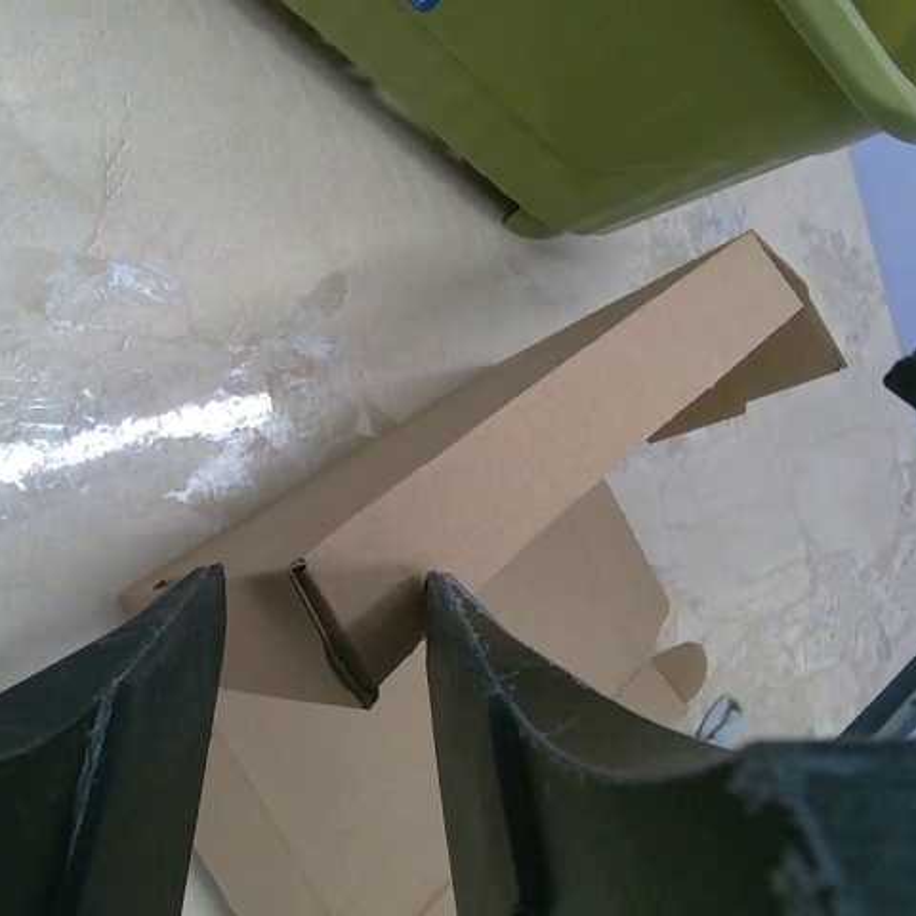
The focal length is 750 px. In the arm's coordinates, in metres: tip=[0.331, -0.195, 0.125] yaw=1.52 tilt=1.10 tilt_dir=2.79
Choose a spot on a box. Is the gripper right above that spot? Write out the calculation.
Box: at (485, 491)
Where the gripper would land: (322, 586)
Error right in the image ≈ 0.032 m
Error up in the image ≈ 0.021 m
Image right, in the arm's axes = (cos(yaw), sin(yaw)) = (cos(1.52), sin(1.52)) = (0.051, 0.999)
Image up, in the arm's axes = (-sin(yaw), cos(yaw)) = (-0.999, 0.051)
Move = error right × image right + error up × image up = 0.032 × (0.051, 0.999) + 0.021 × (-0.999, 0.051) = (-0.019, 0.033) m
Target = tip + move = (0.331, -0.195) + (-0.019, 0.033) = (0.312, -0.162) m
Distance to move = √((-0.019)² + 0.033²) = 0.038 m
Lined up (within 0.02 m)? 0.038 ≥ 0.02, so no
